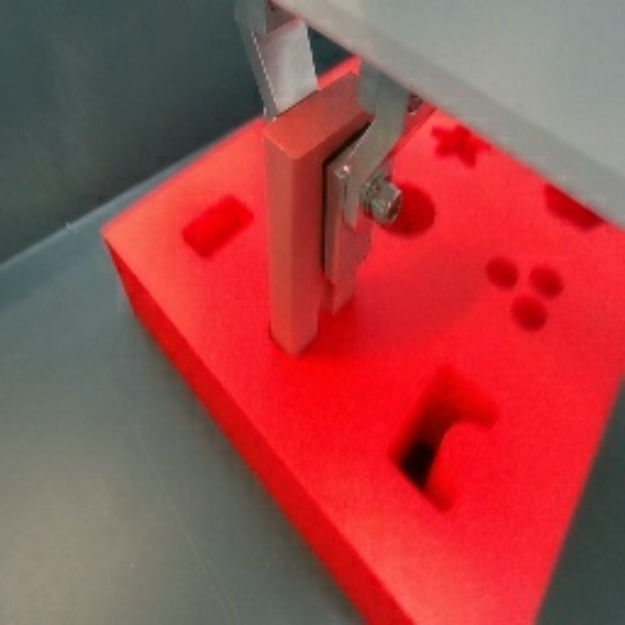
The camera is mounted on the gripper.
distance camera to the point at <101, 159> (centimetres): 28.3
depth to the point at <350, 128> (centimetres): 11.9
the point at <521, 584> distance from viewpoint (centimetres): 11.6
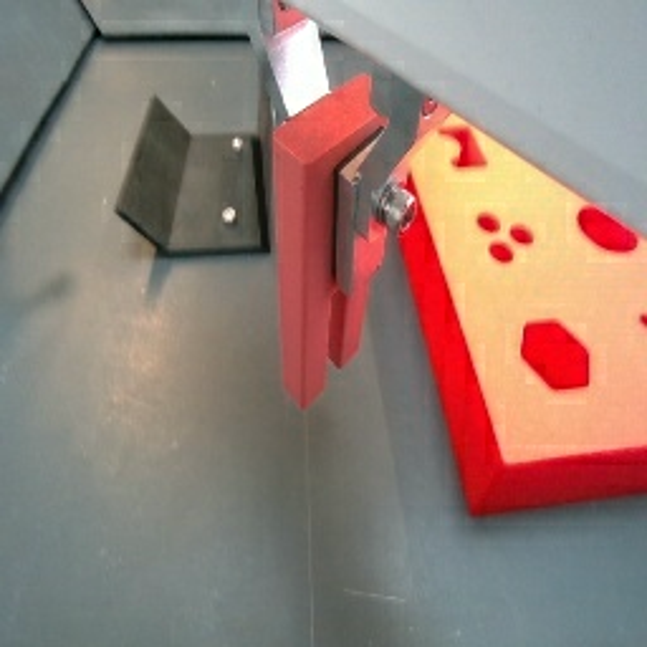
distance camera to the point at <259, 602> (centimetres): 18.8
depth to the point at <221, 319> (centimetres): 27.2
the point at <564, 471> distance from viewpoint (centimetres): 18.2
